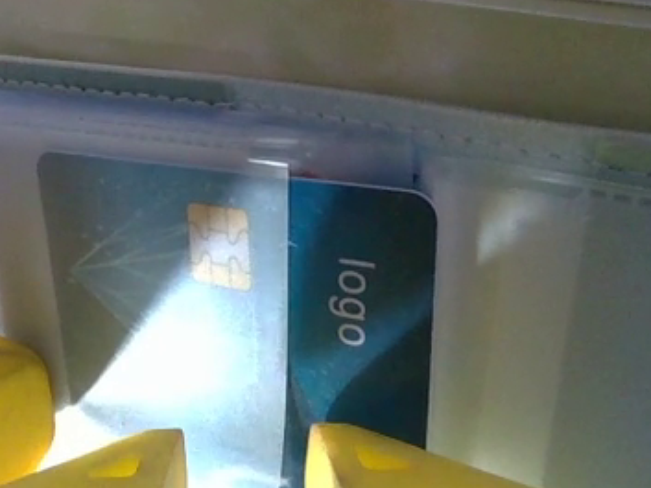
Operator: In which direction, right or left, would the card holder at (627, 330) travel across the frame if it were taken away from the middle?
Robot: right
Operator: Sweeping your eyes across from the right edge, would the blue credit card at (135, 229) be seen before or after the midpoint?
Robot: after
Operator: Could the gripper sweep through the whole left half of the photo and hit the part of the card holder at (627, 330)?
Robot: no
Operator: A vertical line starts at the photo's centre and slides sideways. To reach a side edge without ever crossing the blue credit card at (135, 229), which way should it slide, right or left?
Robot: right
